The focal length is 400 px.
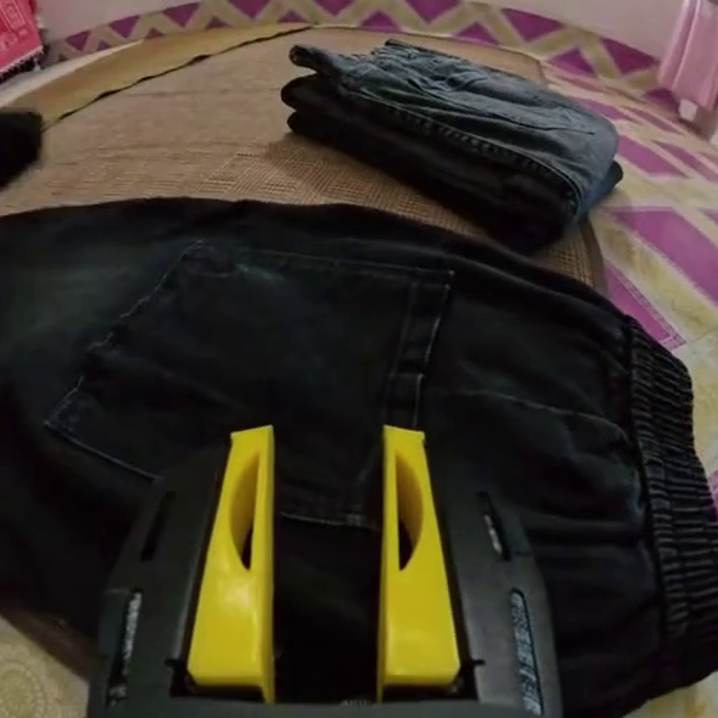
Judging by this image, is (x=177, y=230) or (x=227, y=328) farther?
(x=177, y=230)

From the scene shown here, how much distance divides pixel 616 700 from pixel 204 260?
338mm

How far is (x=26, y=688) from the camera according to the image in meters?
0.107

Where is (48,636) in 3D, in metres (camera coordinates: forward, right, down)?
(0.127, -0.150, 0.127)

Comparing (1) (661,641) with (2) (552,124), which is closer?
(1) (661,641)

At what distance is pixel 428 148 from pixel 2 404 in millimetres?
389

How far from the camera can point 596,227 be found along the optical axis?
15.36 inches

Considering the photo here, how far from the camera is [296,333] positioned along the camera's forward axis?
0.223 meters

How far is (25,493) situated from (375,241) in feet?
0.862

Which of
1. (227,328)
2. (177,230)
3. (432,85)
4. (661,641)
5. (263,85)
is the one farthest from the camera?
(263,85)

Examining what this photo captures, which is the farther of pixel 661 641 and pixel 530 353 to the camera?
pixel 530 353

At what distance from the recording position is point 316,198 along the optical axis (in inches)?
14.26

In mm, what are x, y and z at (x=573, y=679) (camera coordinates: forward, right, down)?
(112, 87, 118)

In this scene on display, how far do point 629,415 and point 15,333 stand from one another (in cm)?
38.6

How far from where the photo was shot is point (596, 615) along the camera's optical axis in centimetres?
12.5

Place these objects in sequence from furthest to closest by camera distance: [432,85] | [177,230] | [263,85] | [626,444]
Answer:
[263,85]
[432,85]
[177,230]
[626,444]

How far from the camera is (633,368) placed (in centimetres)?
19.5

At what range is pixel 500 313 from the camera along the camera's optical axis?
0.233 metres

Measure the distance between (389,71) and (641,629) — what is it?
0.509m

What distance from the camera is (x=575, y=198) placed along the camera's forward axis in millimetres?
287

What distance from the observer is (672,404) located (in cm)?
18.7

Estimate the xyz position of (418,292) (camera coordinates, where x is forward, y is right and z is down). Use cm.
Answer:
(24.6, 3.6, -4.1)

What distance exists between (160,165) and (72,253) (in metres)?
0.188
